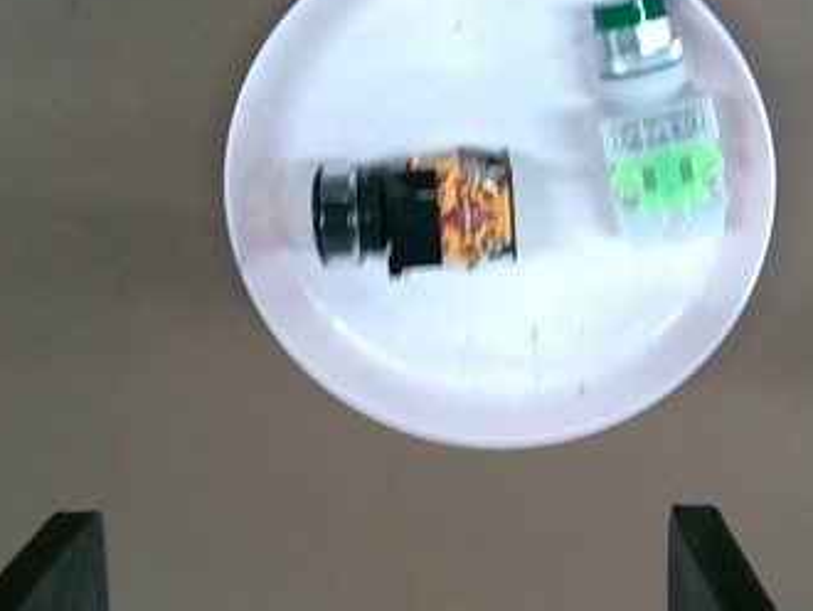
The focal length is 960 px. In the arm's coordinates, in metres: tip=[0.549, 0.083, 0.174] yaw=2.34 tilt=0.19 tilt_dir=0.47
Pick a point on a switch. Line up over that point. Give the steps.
Switch: at (417, 213)
Going straight down, the gripper lands at: (448, 229)
Gap right in the image ≈ -0.009 m
Gap up in the image ≈ 0.006 m
Image right, in the arm's axes = (cos(yaw), sin(yaw)) = (cos(2.34), sin(2.34)) = (-0.696, 0.718)
Image up, in the arm's axes = (-sin(yaw), cos(yaw)) = (-0.718, -0.696)
Move = gap right · image right + gap up · image up = -0.009 · (-0.696, 0.718) + 0.006 · (-0.718, -0.696) = (0.002, -0.011) m
New position = tip + move = (0.549, 0.083) + (0.002, -0.011) = (0.551, 0.072) m
Distance to move = √(0.002² + (-0.011)²) = 0.011 m
Lined up before the move (within 0.02 m)? 0.011 < 0.02, so yes
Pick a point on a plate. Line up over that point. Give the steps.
Plate: at (397, 38)
Going straight down, the gripper lands at: (448, 229)
Gap right in the image ≈ -0.018 m
Gap up in the image ≈ 0.059 m
Image right, in the arm's axes = (cos(yaw), sin(yaw)) = (cos(2.34), sin(2.34)) = (-0.696, 0.718)
Image up, in the arm's axes = (-sin(yaw), cos(yaw)) = (-0.718, -0.696)
Move = gap right · image right + gap up · image up = -0.018 · (-0.696, 0.718) + 0.059 · (-0.718, -0.696) = (-0.030, -0.054) m
New position = tip + move = (0.549, 0.083) + (-0.030, -0.054) = (0.519, 0.029) m
Distance to move = √((-0.030)² + (-0.054)²) = 0.062 m
Lined up before the move (within 0.02 m)? 0.062 ≥ 0.02, so no
